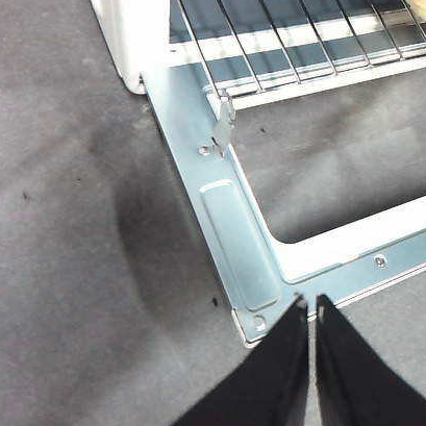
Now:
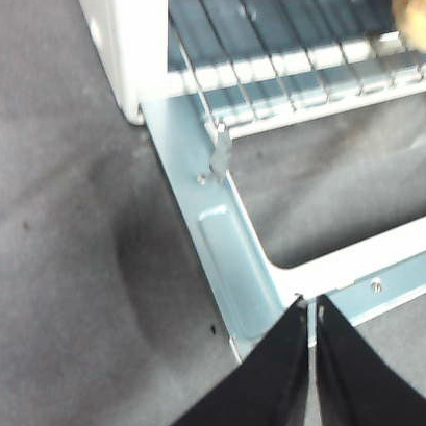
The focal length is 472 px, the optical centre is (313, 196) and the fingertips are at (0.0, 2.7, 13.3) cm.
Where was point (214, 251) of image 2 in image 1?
[217, 224]
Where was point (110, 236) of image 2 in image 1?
[111, 208]
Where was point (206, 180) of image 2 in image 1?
[209, 152]
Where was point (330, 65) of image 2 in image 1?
[337, 36]
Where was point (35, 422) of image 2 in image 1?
[36, 390]
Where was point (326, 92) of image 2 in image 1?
[332, 64]
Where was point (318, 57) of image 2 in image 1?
[324, 29]
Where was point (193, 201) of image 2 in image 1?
[195, 174]
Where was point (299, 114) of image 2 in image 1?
[304, 86]
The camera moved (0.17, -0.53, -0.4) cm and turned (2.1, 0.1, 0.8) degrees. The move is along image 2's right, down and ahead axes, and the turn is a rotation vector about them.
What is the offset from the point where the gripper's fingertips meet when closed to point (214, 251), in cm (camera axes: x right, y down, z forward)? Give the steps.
Match in image 1: (217, 224)
Lens distortion: small
Corrected for the turn = (217, 224) rotated by (-2.1, -0.1, -0.8) degrees = (216, 243)
Disparity in y = 243 - 251 = -8 px, too small to triangulate
Estimated depth: about 24.8 cm
Right of the camera = (x - centre x) * depth / focal length = (214 - 313) * 24.8 / 472 = -5.2 cm
Down from the camera = (y - centre y) * depth / focal length = (251 - 196) * 24.8 / 472 = 2.9 cm
From the fingertips = (right, down, depth) - fingertips = (-5.2, 2.9, 24.8) - (0.0, 2.7, 13.3) = (-5.2, 0.2, 11.5) cm
Between the fingers? no
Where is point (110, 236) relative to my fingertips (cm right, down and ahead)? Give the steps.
Match in image 1: (111, 208)
Lens distortion: small
Corrected for the turn = (111, 208) rotated by (-2.1, -0.1, -0.8) degrees = (110, 228)
Disparity in y = 228 - 236 = -8 px, too small to triangulate
Estimated depth: about 27.9 cm
Right of the camera = (x - centre x) * depth / focal length = (110 - 313) * 27.9 / 472 = -12.0 cm
Down from the camera = (y - centre y) * depth / focal length = (236 - 196) * 27.9 / 472 = 2.4 cm
From the fingertips = (right, down, depth) - fingertips = (-12.0, 2.4, 27.9) - (0.0, 2.7, 13.3) = (-12.0, -0.3, 14.6) cm
Between the fingers? no
